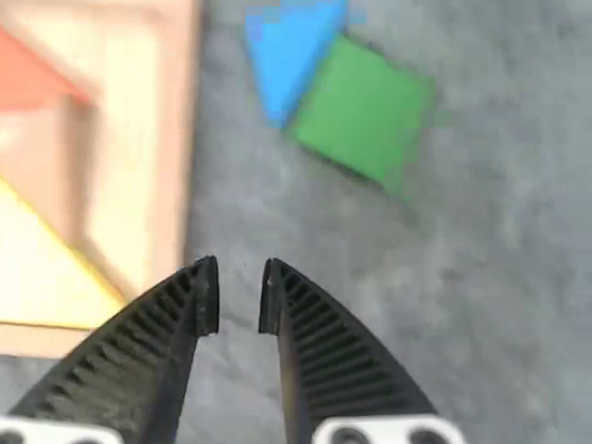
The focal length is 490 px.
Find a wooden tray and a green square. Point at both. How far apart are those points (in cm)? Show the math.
Wooden tray: at (114, 26), depth ≈ 15.7 cm
Green square: at (359, 116), depth ≈ 16.0 cm
Gap across the image ≈ 8.4 cm
Depth gap = 16.0 - 15.7 = 0.3 cm
Distance = sqrt(gap across the image^2 + depth gap^2) = sqrt(8.4^2 + 0.3^2) = 8.4 cm
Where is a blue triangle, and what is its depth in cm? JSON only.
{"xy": [290, 37], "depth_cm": 15.6}
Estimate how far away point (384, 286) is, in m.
0.18
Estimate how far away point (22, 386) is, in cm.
16.9
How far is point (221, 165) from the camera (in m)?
0.17
